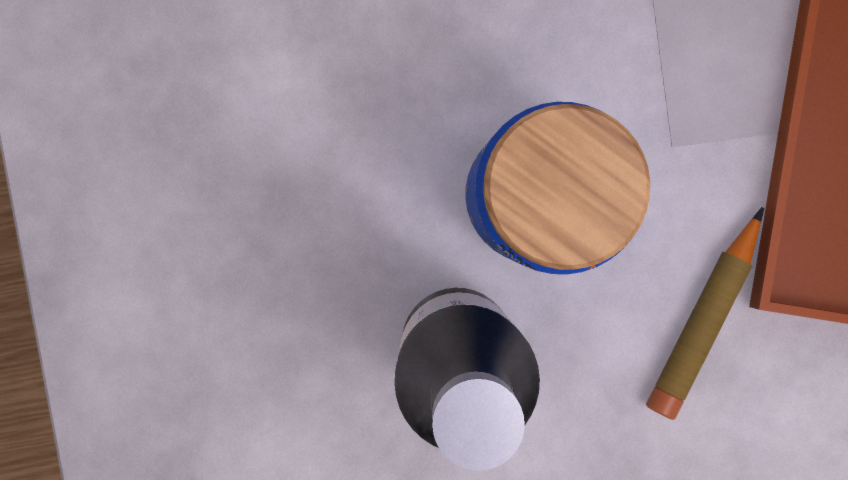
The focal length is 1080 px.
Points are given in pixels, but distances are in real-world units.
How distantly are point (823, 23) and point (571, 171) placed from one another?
22.2 cm

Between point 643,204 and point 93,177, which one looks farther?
point 93,177

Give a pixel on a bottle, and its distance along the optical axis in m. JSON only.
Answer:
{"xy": [466, 378], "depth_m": 0.355}

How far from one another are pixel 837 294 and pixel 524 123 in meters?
0.240

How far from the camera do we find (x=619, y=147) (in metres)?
0.439

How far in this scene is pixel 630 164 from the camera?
1.441 feet

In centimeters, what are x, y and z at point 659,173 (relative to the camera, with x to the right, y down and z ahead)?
(12.7, -3.6, 58.0)

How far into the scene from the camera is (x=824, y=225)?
57.6 centimetres

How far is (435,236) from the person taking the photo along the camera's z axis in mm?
581

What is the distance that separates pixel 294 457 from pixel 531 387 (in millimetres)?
199

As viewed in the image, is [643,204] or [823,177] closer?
[643,204]

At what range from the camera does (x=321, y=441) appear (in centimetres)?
58.3

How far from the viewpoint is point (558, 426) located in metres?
0.583

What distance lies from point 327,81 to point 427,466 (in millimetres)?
215

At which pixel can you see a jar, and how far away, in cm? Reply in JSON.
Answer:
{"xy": [559, 188], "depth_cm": 43.9}

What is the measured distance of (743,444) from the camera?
0.583m

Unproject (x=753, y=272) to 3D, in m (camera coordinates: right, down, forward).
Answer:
(0.178, 0.018, 0.581)

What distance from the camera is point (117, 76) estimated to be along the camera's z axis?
579mm
